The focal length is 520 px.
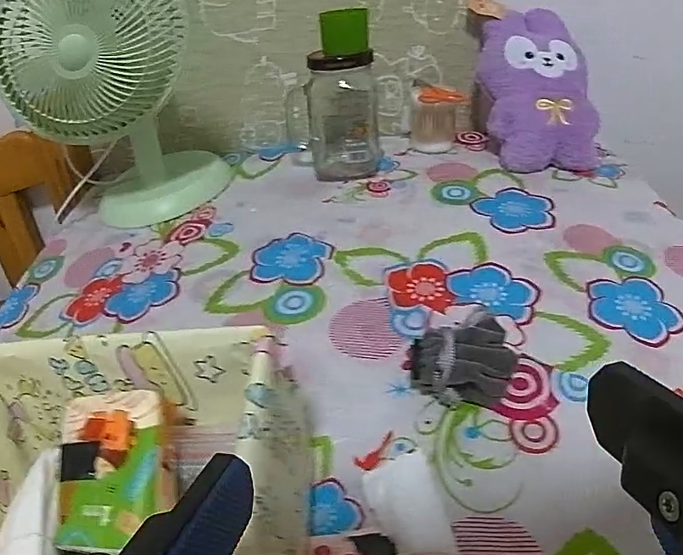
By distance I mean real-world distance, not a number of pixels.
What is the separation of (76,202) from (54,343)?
534 mm

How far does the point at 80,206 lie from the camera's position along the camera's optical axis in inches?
25.33

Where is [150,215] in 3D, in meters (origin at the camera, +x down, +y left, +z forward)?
(-0.071, 0.218, 0.561)

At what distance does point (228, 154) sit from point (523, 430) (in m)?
0.56

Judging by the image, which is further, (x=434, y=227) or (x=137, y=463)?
(x=434, y=227)

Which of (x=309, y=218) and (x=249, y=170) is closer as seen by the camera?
(x=309, y=218)

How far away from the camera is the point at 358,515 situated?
0.828 feet

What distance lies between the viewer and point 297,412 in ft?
0.81

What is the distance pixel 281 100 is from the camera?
26.68 inches

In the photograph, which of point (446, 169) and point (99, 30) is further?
point (446, 169)

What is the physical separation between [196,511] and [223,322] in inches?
12.46

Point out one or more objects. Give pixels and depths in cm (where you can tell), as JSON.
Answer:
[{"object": "glass jar", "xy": [346, 121]}, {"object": "grey knitted glove", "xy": [465, 372], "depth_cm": 29.0}, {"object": "green desk fan", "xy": [92, 53], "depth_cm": 41.2}, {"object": "white rolled cloth", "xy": [410, 503], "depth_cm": 23.2}, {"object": "purple plush toy", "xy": [537, 96], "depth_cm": 54.1}, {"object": "green tissue pack", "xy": [109, 478], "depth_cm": 20.0}]

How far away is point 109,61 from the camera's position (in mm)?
422

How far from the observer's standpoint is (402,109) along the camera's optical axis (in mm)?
685

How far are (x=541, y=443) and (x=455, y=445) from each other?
0.05 m

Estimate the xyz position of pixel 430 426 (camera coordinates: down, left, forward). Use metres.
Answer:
(0.088, -0.051, 0.296)

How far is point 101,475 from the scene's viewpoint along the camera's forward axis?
20.1cm

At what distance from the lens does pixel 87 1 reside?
386 mm
